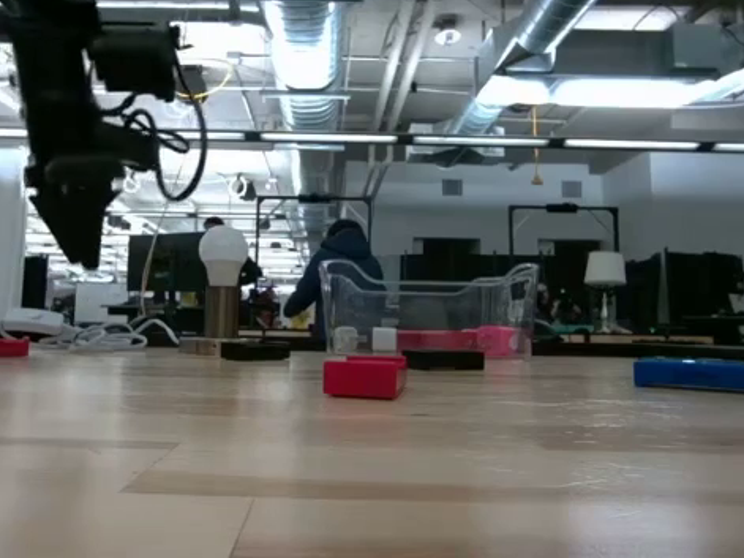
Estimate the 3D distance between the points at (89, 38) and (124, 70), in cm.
3.9
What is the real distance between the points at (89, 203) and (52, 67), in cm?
11.5
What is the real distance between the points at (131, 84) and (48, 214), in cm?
15.2
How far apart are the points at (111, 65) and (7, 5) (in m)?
0.112
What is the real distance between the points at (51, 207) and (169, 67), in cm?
16.1
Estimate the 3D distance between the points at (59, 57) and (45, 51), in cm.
1.1
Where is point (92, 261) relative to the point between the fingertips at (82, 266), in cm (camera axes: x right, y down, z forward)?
2.3, -0.4, -3.2
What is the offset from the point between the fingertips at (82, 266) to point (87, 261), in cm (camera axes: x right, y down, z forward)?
2.0, -0.4, -3.5
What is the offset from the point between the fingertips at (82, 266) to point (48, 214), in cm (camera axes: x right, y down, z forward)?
-3.9, -5.1, 1.1
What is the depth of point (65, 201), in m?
0.413
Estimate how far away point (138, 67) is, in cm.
45.1
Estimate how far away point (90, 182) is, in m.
0.398
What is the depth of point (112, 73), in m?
0.449
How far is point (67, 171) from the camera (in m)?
0.388
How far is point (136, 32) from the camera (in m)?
0.451
